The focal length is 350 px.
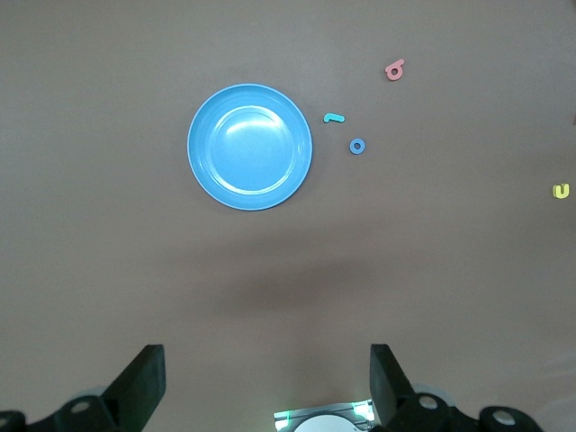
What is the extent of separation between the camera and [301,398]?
66.5cm

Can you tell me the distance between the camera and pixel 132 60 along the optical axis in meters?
0.544

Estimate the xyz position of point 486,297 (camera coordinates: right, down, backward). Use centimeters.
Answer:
(36.0, 14.3, -63.7)

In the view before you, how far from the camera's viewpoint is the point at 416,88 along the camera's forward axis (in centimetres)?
56.5

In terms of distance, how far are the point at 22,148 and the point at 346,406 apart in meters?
0.734

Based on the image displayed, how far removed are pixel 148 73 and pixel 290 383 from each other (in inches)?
23.51

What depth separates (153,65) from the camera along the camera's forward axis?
0.547 metres

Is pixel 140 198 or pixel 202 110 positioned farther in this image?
pixel 140 198

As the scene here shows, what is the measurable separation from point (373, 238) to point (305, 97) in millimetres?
264

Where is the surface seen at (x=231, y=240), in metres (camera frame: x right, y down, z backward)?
(-0.102, 0.036, -0.604)

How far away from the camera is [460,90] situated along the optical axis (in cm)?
56.7

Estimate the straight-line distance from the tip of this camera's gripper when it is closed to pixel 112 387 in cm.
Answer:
6.9

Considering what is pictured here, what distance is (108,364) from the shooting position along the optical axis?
25.31 inches

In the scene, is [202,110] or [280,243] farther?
[280,243]

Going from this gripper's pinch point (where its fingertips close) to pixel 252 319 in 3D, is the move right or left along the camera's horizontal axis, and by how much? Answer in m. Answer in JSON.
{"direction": "left", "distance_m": 0.059}

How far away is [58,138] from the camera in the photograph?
0.563 meters

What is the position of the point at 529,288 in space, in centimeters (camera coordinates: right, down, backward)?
(44.0, 12.6, -63.6)

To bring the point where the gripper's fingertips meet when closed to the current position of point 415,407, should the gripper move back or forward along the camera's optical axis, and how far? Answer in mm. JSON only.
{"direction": "back", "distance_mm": 62}

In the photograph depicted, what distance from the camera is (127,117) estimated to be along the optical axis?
560mm

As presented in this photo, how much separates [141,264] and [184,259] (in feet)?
0.245

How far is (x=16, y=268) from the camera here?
0.603 metres

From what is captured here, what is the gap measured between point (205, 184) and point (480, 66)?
1.589ft

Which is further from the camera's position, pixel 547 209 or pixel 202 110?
pixel 547 209

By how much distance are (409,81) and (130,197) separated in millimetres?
498

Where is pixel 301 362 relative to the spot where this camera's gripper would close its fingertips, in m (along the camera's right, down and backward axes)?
(0.029, 0.204, -0.486)
